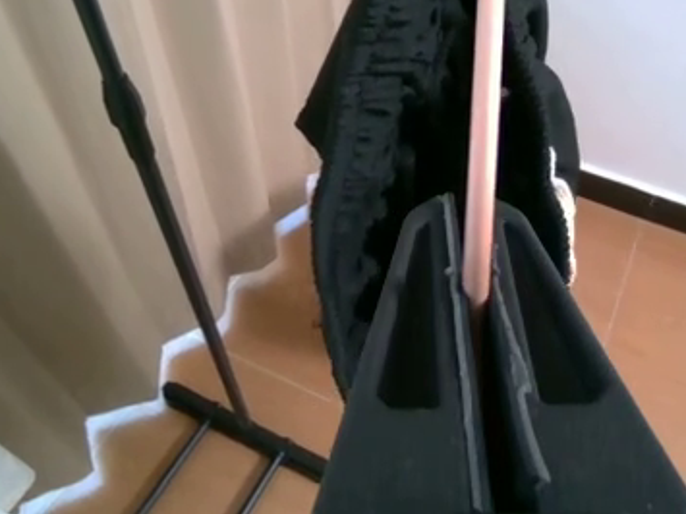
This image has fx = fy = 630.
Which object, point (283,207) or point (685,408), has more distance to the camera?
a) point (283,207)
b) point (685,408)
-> a)
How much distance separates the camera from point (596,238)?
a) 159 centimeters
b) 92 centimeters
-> a)
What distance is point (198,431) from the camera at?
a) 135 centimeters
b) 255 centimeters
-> a)
